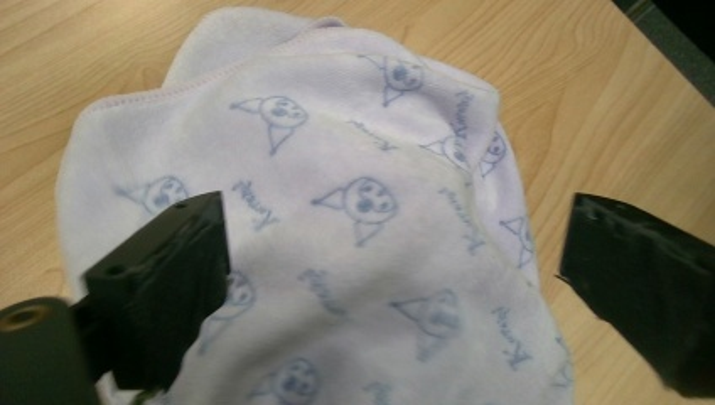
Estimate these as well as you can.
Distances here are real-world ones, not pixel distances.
Input: how far between the spot at pixel <392, 145> and the spot at pixel <154, 230>
Output: 9.6 cm.
Input: What's the camera depth reading for the spot at pixel <343, 166>?
Output: 13.8 cm.
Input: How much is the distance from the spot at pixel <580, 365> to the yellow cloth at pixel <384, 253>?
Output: Not found.
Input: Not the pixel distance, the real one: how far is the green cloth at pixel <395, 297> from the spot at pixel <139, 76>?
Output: No green cloth in view.
